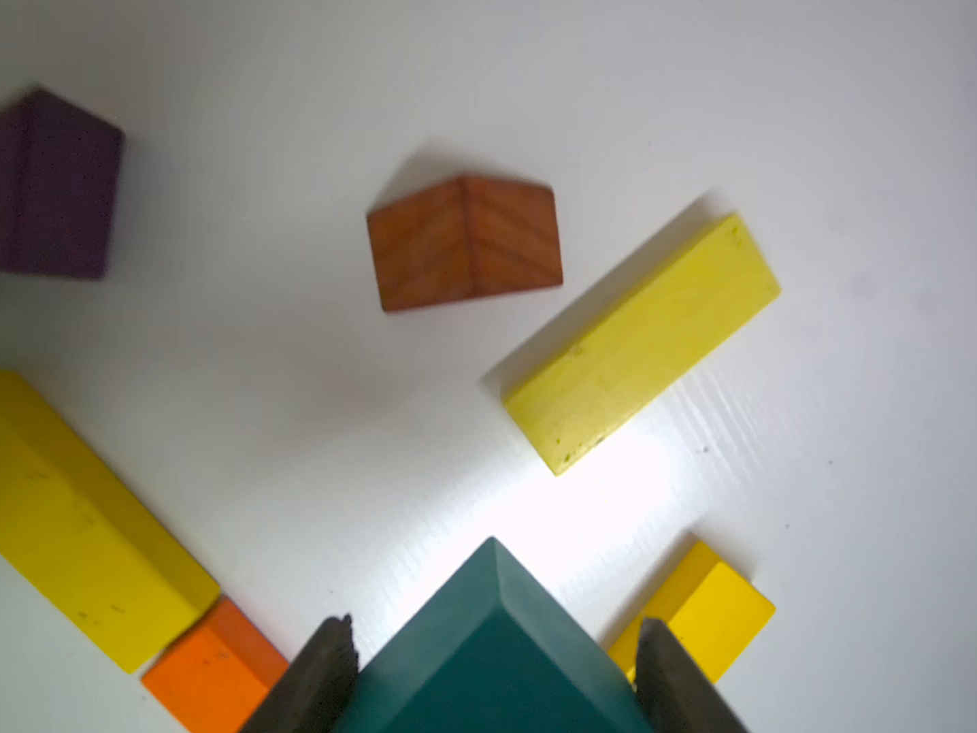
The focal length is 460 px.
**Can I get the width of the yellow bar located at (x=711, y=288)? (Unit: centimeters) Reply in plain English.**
The yellow bar located at (x=711, y=288) measures 2.9 cm across.

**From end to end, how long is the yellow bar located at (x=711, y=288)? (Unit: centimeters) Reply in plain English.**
At full length, the yellow bar located at (x=711, y=288) measures close to 8.7 cm.

